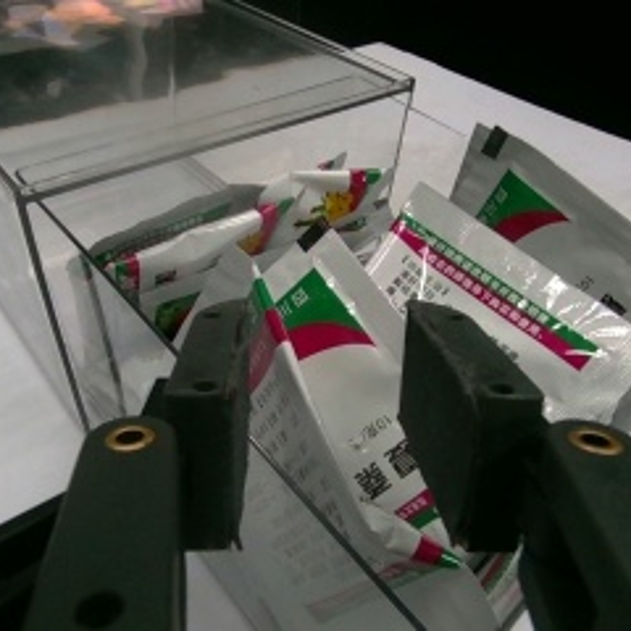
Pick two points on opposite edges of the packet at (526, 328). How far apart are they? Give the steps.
Real size ≈ 6.6 cm
Opposite edges: (389, 235), (621, 393)
Size in pixels = √((621 − 389)² + (393 − 235)²) = 281 px
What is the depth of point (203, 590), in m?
0.185
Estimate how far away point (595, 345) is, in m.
0.133
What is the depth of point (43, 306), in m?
0.180
